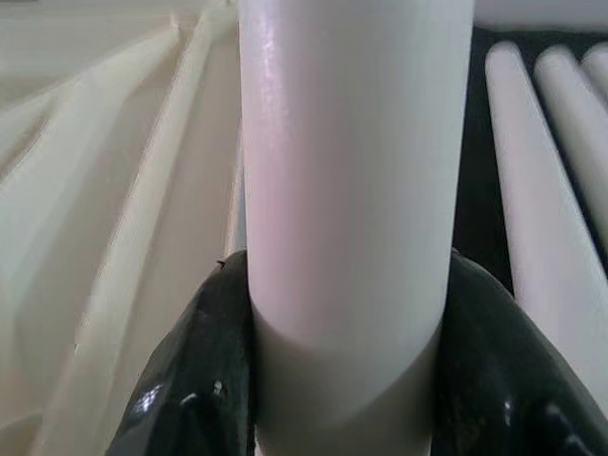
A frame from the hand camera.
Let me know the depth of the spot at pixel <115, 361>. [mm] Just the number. 140
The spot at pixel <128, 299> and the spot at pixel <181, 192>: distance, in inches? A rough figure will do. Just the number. 3
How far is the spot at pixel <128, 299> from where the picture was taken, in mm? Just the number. 163
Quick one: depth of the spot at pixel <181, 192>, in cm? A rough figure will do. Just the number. 22
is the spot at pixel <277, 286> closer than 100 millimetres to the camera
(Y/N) Y
